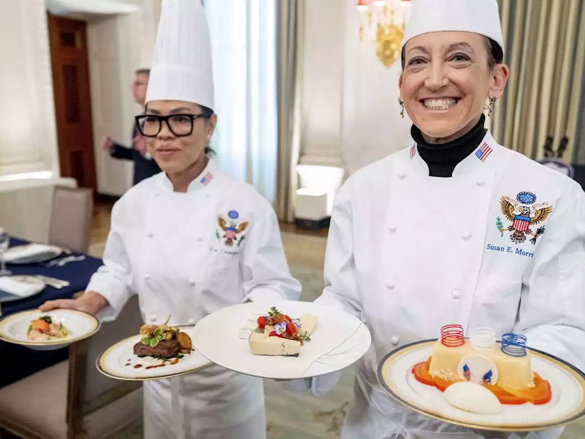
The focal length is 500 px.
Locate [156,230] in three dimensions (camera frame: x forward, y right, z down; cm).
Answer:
(138, -37, 3)

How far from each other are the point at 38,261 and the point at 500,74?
2.05 meters

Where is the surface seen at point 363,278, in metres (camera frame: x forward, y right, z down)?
(1.02, 0.14, 0.12)

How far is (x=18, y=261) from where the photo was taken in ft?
7.35

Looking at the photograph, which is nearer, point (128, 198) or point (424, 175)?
point (424, 175)

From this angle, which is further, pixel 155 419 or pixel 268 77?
pixel 268 77

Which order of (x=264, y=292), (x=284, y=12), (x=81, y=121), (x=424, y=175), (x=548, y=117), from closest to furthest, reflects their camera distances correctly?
(x=424, y=175) < (x=264, y=292) < (x=548, y=117) < (x=284, y=12) < (x=81, y=121)

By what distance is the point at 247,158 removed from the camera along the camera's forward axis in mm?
5809

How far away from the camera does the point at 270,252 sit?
1.33 metres

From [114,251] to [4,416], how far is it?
76cm

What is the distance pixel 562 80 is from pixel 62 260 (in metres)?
3.84

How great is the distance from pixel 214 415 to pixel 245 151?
4.75 metres

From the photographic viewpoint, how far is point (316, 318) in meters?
1.01

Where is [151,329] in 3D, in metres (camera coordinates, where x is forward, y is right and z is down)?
(1.12, -0.31, 0.24)

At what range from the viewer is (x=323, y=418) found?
2.31 m

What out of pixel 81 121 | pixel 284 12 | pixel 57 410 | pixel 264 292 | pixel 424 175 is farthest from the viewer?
pixel 81 121

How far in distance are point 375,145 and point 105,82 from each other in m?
3.57

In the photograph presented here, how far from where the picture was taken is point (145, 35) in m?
5.90

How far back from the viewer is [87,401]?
60.8 inches

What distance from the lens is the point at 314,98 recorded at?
17.3 ft

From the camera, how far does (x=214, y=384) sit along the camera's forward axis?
134cm

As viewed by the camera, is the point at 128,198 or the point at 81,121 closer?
the point at 128,198

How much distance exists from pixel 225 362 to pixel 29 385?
4.08 feet
